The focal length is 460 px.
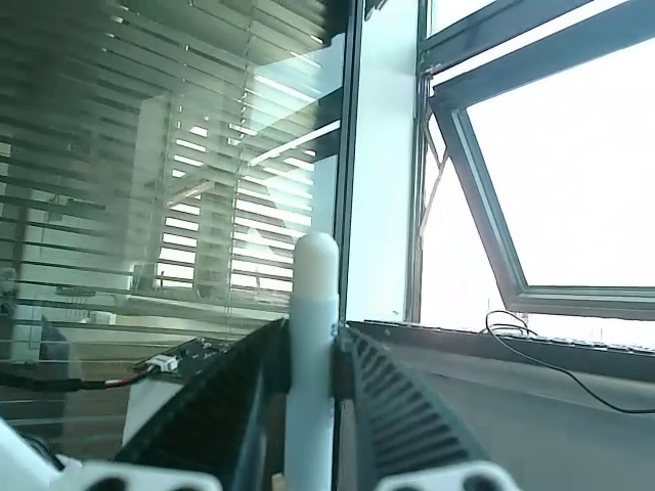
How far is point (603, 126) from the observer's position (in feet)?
2.52

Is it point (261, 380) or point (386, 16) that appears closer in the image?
point (261, 380)

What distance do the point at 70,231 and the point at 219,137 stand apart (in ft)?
0.78

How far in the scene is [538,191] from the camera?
0.88 meters

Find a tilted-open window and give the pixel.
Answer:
[553,184]

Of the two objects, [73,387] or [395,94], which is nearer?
[73,387]

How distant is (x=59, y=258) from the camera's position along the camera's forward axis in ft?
1.78

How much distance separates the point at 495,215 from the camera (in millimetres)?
942

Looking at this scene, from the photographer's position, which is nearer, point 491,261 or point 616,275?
point 616,275

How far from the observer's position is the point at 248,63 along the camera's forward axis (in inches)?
27.90

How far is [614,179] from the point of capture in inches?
30.19

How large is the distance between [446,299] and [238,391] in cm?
83.1

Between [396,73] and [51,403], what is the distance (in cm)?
74.3

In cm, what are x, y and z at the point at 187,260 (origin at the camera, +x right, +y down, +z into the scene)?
(-20.7, 2.0, 62.7)

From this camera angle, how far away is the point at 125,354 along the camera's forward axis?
1.891 ft

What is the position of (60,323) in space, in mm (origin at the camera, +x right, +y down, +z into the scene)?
(-323, 90, 537)

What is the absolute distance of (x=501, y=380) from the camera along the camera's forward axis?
47.0 cm

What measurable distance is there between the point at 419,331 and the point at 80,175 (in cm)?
45.0
